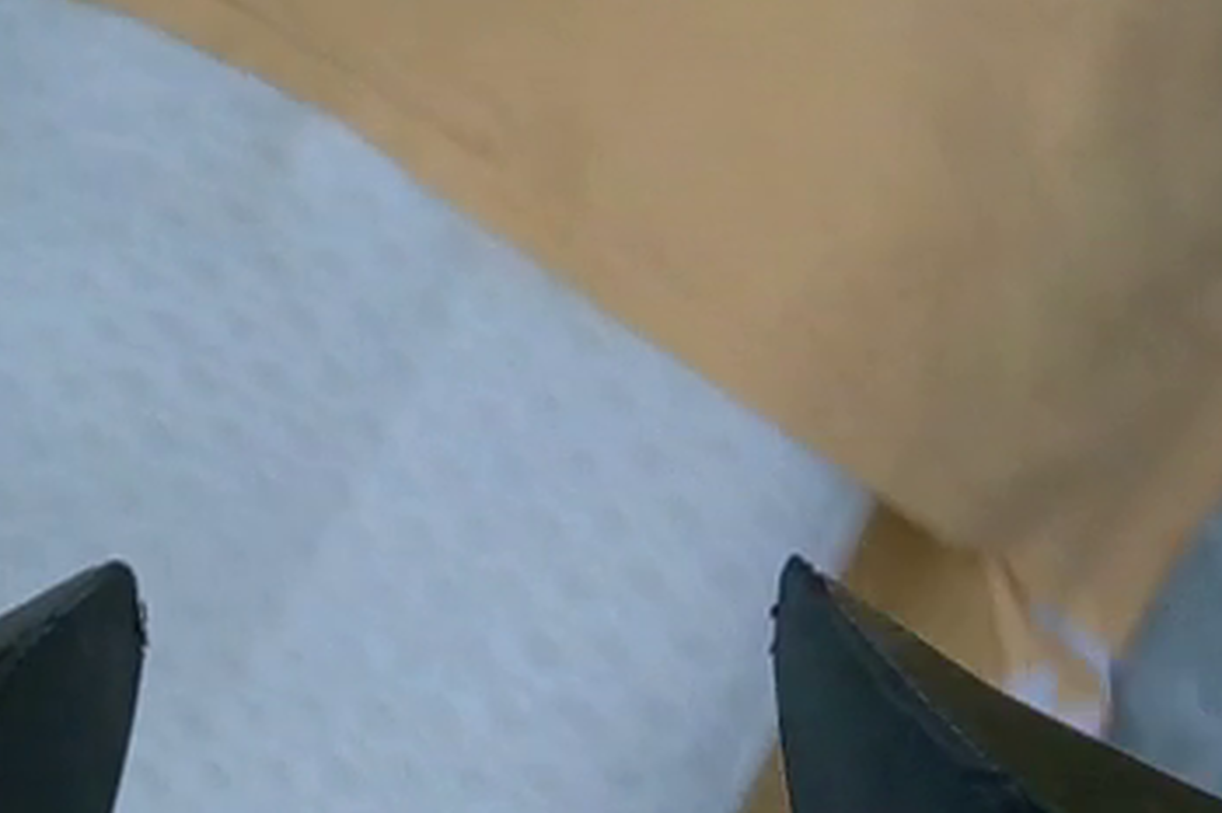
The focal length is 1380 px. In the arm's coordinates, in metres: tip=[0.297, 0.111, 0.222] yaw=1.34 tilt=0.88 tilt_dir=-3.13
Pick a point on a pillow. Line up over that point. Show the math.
Pillow: pixel (232, 650)
Going straight down, the gripper lands at: (680, 498)
Error right in the picture ≈ -0.101 m
Error up in the picture ≈ -0.036 m
Picture right, in the arm's axes = (cos(yaw), sin(yaw)) = (cos(1.34), sin(1.34)) = (0.229, 0.973)
Picture up, in the arm's axes = (-sin(yaw), cos(yaw)) = (-0.973, 0.229)
Move = error right × picture right + error up × picture up = -0.101 × (0.229, 0.973) + (-0.036) × (-0.973, 0.229) = (0.012, -0.107) m
Goal = tip + move = (0.297, 0.111) + (0.012, -0.107) = (0.309, 0.004) m
Length of the move = √(0.012² + (-0.107)²) = 0.108 m
Lined up to begin with (within 0.02 m)? 0.108 ≥ 0.02, so no
